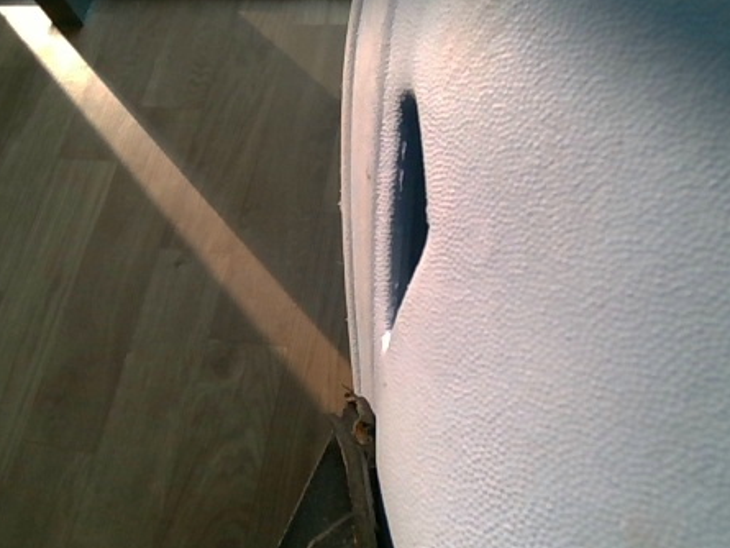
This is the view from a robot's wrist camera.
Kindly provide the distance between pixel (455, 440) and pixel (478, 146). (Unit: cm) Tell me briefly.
3.0 cm or so.
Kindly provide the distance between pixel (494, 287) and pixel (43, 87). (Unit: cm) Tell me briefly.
100.1 cm or so.
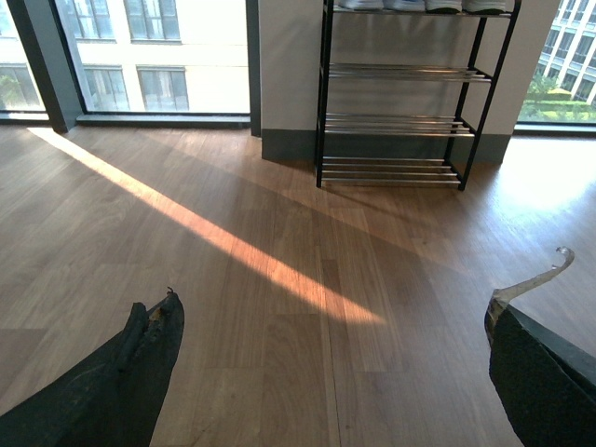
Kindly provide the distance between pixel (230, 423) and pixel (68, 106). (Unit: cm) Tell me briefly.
155.3 cm or so.
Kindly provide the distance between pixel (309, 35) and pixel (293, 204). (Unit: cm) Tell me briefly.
52.7 cm or so.
